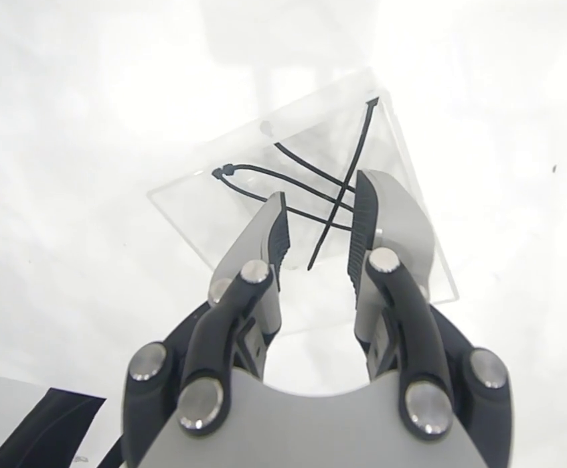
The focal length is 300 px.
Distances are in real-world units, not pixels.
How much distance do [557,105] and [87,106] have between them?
0.699 ft

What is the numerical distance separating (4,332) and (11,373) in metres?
0.08

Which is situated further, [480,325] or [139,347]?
[139,347]

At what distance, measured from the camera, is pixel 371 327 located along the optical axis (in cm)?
8.8

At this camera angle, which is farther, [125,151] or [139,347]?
[139,347]

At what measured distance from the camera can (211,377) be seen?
0.229 feet

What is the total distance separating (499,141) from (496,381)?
0.337ft

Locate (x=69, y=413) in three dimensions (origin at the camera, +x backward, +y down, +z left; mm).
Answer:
(-929, 455, 550)

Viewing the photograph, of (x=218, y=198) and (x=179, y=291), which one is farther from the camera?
(x=179, y=291)

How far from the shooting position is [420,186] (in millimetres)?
140

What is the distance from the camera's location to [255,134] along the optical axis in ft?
0.46

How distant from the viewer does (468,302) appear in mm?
182

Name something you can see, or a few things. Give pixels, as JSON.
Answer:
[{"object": "black zip ties", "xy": [360, 136]}, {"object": "clear plastic sheet", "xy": [197, 210]}]

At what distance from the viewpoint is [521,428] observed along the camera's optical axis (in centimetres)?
25.8

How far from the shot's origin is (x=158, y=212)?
185 mm

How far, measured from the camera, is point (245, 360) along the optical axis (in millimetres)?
83

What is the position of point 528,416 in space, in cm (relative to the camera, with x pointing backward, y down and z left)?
(-24.6, 14.7, -20.2)

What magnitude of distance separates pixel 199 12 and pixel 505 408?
0.16 metres
